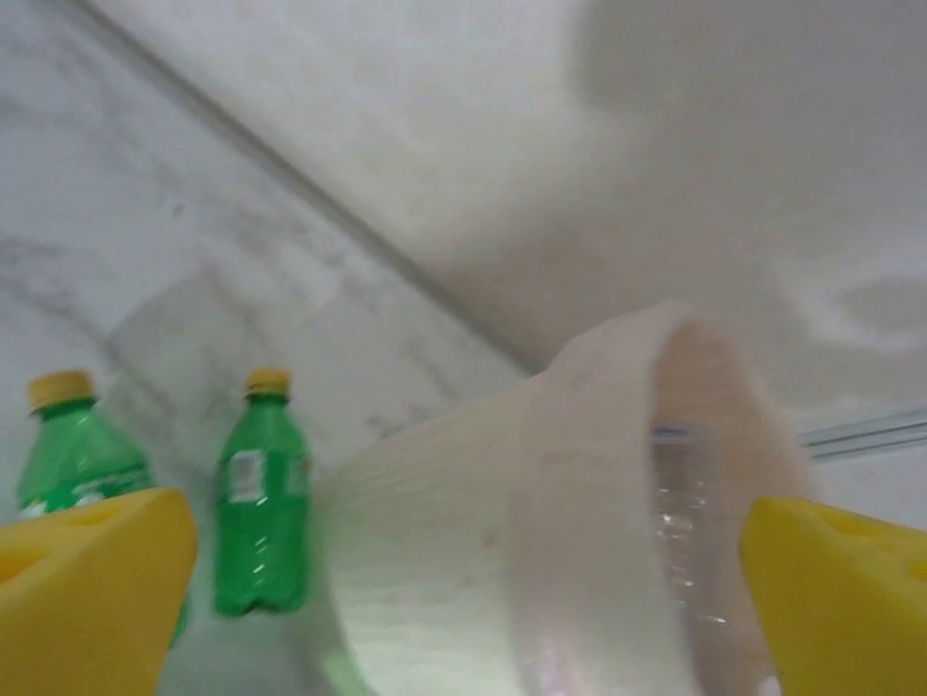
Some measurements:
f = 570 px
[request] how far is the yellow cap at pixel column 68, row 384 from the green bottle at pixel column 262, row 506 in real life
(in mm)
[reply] 129 millimetres
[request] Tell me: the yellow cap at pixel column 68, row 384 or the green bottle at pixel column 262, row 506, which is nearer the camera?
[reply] The yellow cap
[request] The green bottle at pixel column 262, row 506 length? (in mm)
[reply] 156 millimetres
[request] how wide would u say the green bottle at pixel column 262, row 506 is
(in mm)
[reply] 56 millimetres
